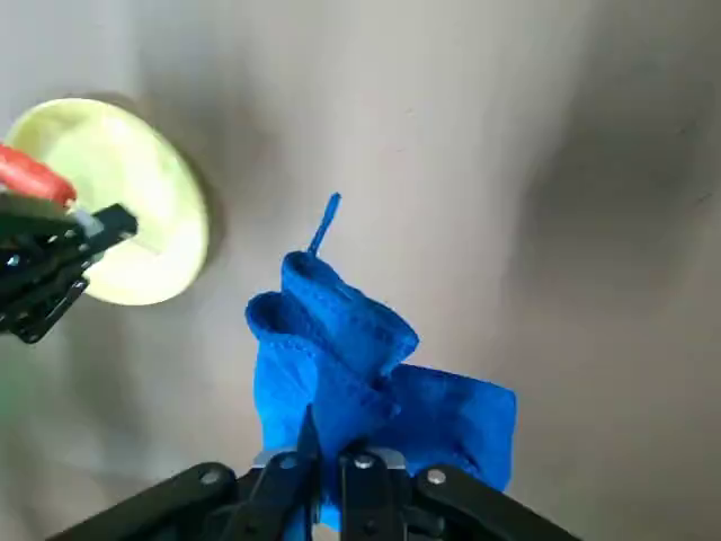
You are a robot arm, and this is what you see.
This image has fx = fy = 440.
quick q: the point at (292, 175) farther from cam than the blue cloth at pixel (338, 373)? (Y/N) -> Y
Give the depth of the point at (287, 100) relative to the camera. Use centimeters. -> 33 cm
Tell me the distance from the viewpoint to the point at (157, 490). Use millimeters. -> 97 mm
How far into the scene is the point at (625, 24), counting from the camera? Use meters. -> 0.28 m
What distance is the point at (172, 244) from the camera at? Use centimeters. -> 39 cm
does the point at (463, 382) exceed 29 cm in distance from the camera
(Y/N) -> N
